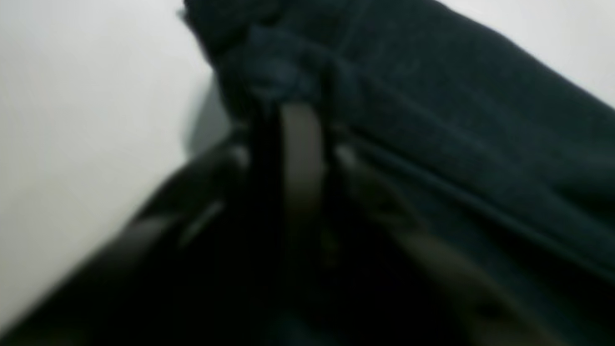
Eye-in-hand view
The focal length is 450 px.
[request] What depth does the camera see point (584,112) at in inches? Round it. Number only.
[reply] 6
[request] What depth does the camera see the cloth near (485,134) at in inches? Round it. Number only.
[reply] 5
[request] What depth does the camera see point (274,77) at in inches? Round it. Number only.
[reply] 5
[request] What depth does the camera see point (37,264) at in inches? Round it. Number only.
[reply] 4
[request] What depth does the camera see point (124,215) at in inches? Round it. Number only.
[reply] 5
